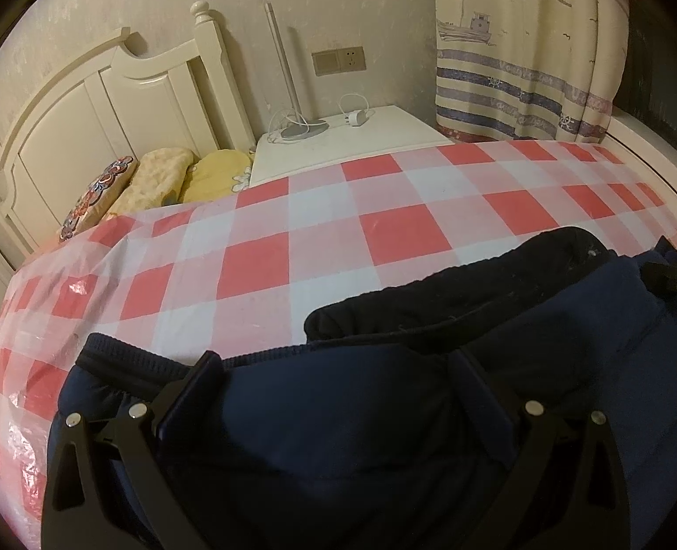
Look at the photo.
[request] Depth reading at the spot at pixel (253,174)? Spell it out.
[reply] sixty-four centimetres
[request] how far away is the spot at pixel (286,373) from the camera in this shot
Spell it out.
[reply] nine centimetres
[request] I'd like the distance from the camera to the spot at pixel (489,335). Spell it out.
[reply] eleven centimetres
